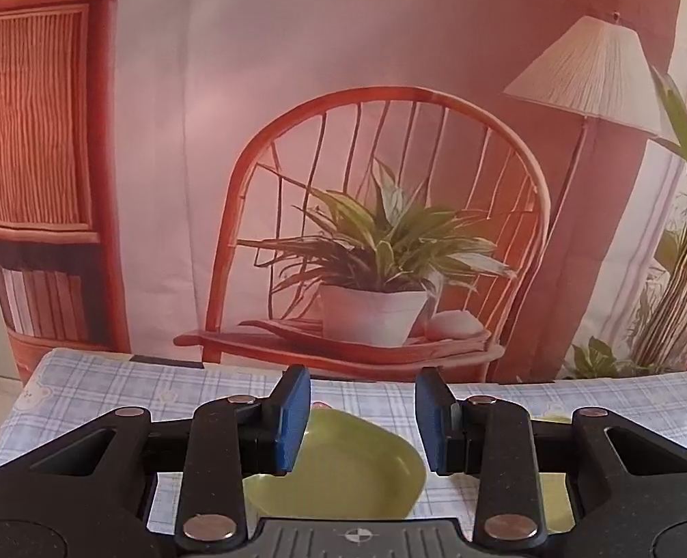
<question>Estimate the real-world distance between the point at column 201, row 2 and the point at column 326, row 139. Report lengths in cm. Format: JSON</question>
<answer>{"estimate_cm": 20.2}</answer>
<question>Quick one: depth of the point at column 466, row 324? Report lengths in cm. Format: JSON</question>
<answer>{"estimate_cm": 69.9}</answer>
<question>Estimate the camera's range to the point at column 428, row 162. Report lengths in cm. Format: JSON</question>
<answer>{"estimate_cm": 56.5}</answer>
